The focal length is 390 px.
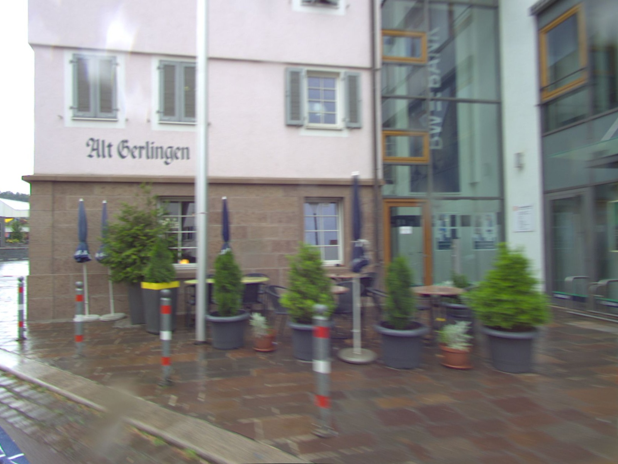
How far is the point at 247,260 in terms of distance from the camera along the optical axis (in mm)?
7725

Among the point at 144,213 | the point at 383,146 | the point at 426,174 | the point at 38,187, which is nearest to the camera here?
the point at 144,213

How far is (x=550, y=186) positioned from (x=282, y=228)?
5565mm

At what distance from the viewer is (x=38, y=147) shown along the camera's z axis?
696 centimetres

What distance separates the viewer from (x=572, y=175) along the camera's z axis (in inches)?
302

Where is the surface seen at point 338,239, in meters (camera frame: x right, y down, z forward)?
(0.65, 0.15, 8.50)

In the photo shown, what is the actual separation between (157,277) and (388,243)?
503cm

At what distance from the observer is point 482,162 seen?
10330 millimetres

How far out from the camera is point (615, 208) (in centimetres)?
719

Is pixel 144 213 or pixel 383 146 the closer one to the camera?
pixel 144 213

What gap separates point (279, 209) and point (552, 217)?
557 centimetres

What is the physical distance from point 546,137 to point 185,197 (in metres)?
7.60

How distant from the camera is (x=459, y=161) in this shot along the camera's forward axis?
420 inches

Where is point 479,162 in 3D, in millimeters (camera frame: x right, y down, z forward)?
(4487, -1799, 10433)

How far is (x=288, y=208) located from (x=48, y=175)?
14.8 feet

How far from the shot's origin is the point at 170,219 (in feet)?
23.5

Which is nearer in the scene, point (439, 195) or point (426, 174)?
point (439, 195)

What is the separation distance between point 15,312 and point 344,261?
6.85 meters

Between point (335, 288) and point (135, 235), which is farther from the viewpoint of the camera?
point (335, 288)

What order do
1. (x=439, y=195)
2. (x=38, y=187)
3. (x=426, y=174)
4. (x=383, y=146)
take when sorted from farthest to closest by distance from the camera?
(x=426, y=174), (x=439, y=195), (x=383, y=146), (x=38, y=187)

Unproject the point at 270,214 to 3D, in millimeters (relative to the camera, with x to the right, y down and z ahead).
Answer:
(-793, -358, 7867)

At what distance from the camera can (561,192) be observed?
7.85 m

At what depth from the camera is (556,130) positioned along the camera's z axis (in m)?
8.02
